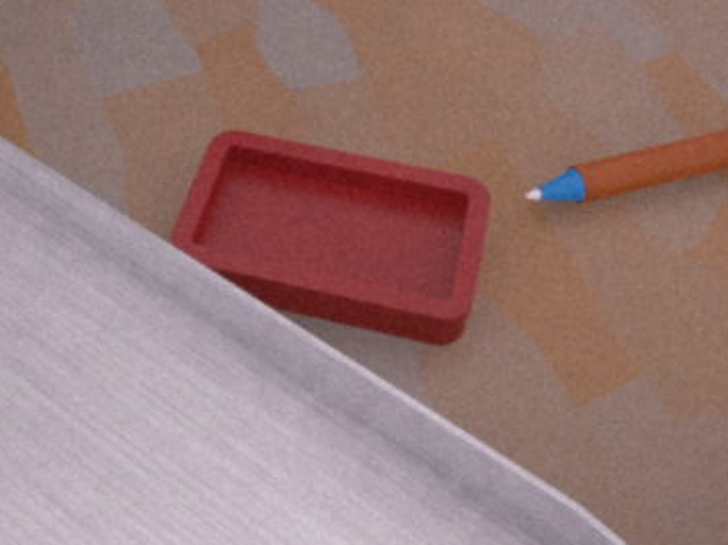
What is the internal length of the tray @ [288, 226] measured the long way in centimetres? 7 cm
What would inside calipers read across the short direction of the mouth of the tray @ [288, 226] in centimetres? 4 cm
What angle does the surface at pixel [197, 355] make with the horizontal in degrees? 0 degrees
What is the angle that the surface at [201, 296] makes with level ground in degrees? 90 degrees
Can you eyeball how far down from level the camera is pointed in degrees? 56 degrees
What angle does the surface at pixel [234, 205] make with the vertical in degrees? 90 degrees
